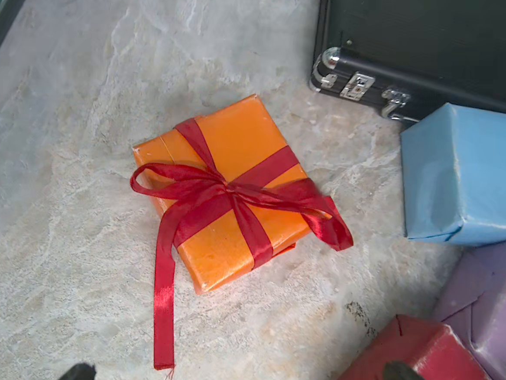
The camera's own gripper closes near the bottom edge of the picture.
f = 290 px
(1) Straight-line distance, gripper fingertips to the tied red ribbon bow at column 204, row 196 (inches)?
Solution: 6.6
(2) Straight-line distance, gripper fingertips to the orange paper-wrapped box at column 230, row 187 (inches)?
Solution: 6.8
